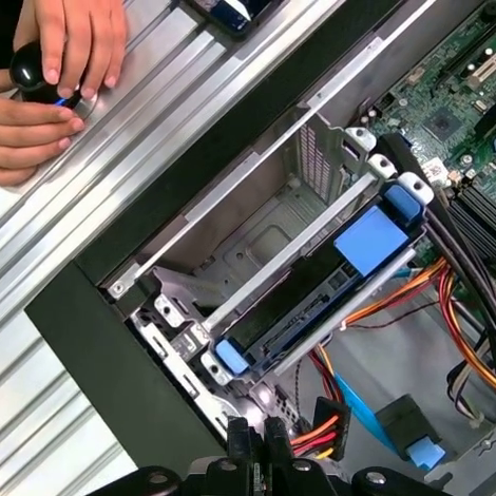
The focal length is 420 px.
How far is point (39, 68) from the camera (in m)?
0.360
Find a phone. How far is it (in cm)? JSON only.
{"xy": [237, 16], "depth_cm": 37.1}
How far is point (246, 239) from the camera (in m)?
0.354
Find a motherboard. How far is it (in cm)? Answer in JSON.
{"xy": [481, 95], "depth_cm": 31.8}
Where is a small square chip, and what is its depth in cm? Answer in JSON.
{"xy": [442, 124], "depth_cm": 32.1}
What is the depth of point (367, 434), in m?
0.322
